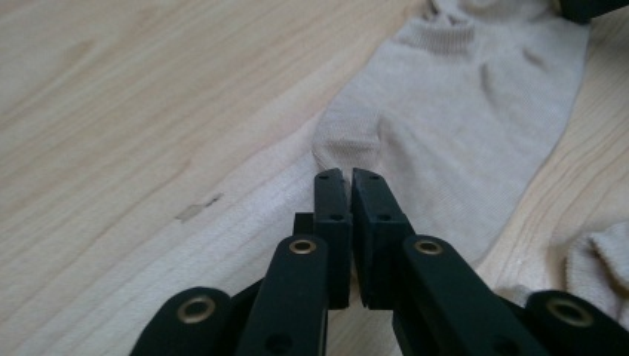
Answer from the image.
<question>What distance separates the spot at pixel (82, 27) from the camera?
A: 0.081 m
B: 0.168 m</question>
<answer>B</answer>
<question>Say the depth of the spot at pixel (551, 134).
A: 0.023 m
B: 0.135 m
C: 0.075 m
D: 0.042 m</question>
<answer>B</answer>
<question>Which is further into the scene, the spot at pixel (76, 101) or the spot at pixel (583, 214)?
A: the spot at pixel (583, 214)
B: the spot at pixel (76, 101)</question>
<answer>B</answer>
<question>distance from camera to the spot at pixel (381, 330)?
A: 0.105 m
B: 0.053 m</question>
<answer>A</answer>
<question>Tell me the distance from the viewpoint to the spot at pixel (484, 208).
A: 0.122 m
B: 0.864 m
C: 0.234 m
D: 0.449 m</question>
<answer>A</answer>
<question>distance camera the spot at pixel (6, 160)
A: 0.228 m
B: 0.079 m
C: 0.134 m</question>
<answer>C</answer>
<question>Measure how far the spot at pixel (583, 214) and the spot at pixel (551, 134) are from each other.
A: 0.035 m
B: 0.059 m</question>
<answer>A</answer>
